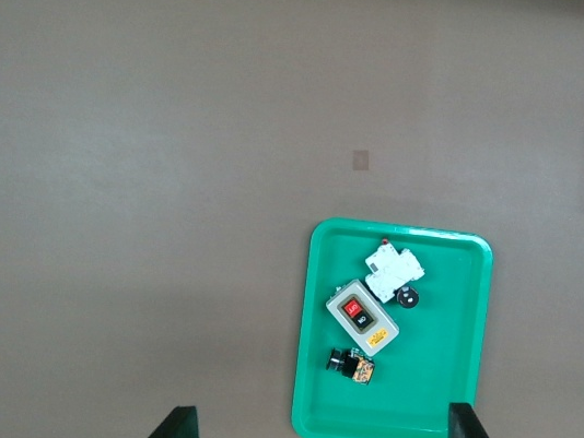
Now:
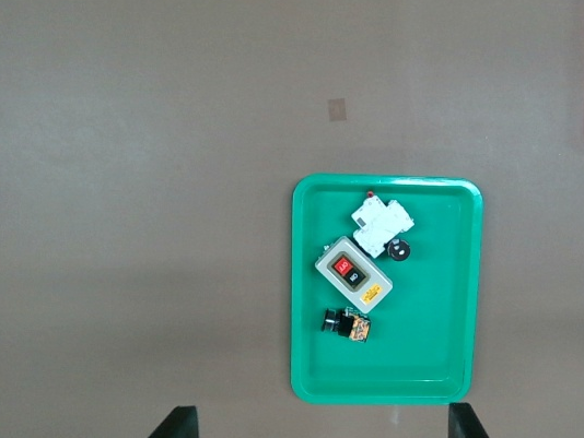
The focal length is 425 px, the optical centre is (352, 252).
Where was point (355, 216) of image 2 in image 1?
[369, 261]
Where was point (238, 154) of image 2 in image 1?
[265, 193]
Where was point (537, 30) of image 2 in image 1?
[554, 102]
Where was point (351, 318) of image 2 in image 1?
[356, 359]
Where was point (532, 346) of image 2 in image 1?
[534, 406]
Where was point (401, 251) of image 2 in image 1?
[410, 299]
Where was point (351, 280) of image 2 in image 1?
[359, 322]
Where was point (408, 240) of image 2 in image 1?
[417, 289]
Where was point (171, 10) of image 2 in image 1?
[218, 61]
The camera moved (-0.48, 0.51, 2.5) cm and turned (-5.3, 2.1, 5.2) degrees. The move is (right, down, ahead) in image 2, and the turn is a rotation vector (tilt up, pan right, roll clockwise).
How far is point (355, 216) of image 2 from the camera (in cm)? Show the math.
Match in image 1: (369, 261)
Lens distortion: small
Without the rotation = (369, 261) rotated by (5.3, -2.1, -5.2) degrees = (352, 221)
Parallax in y = 221 − 216 = 5 px, too small to triangulate
Depth ≈ 57.3 cm
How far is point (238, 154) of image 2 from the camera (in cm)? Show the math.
Match in image 1: (265, 193)
Lens distortion: small
Without the rotation = (265, 193) rotated by (5.3, -2.1, -5.2) degrees = (240, 161)
Parallax in y = 161 − 154 = 7 px, too small to triangulate
Depth ≈ 58.4 cm
